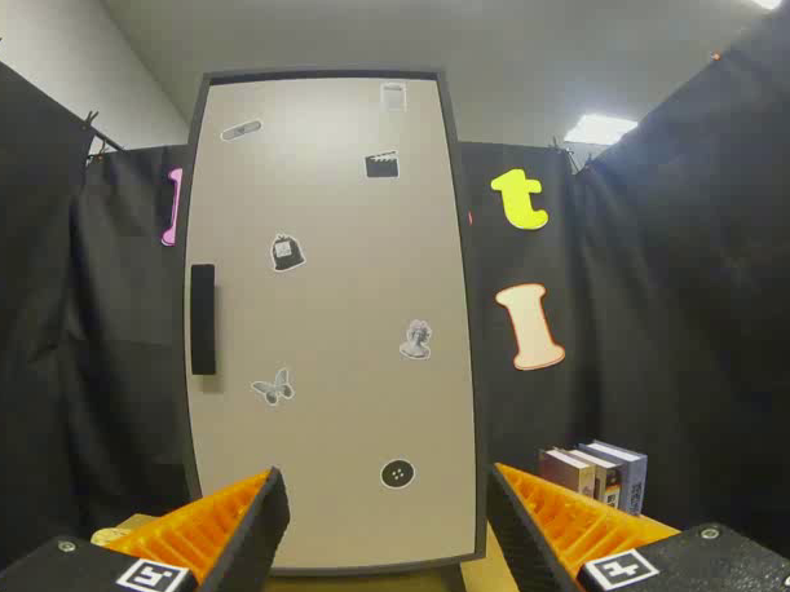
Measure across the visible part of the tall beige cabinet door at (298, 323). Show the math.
True size: about 34.4 cm
Opposite edges: (186, 329), (470, 314)
Apparent size = sqrt((470 - 186)^2 + (329 - 314)^2) = 284 px
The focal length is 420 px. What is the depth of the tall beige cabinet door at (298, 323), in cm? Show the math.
Distance from the camera = focal length * true size / apparent size = 420 * 34.4 / 284 = 50.9 cm
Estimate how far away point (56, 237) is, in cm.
107.0
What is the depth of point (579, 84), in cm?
243.0
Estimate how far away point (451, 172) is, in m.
0.549
